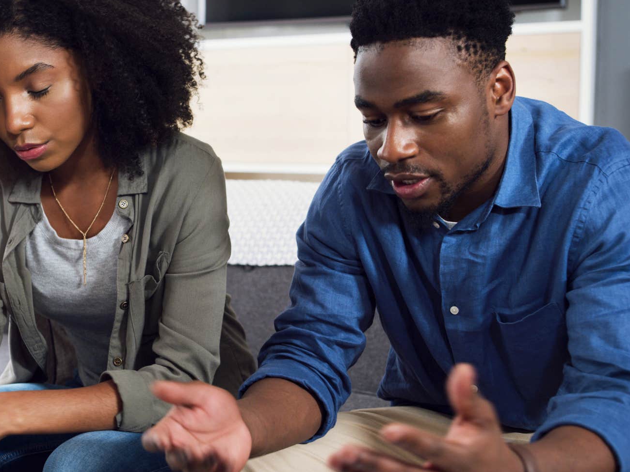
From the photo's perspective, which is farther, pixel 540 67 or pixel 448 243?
pixel 540 67

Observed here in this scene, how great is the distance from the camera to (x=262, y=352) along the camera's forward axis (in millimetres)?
1098

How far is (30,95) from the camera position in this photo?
110cm

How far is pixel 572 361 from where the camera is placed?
90 centimetres

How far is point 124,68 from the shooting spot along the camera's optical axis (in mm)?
1173

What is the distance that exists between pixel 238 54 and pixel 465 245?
6.57 ft

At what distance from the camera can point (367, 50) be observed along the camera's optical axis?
3.20ft

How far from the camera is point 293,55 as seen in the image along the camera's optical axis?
110 inches

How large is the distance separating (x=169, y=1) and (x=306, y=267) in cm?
52

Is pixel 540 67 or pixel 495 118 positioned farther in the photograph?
pixel 540 67

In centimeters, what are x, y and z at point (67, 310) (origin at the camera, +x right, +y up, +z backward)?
(-39, -12, -120)

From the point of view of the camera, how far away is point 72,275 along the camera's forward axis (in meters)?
1.18

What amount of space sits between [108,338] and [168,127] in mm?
352

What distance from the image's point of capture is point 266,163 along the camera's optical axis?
288 cm

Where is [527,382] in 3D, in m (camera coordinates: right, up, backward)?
(0.28, -0.19, -1.04)

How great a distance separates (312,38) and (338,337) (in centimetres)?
190

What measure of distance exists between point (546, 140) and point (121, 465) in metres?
0.70

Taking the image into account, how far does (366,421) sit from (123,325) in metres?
0.39

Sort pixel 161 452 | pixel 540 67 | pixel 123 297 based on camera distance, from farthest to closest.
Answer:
pixel 540 67
pixel 123 297
pixel 161 452

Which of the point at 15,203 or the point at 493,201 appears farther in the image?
the point at 15,203

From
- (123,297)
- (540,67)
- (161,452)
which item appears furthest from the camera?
(540,67)

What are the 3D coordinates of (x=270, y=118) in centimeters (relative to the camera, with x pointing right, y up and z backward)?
(-16, 43, -284)

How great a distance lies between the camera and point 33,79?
43.0 inches
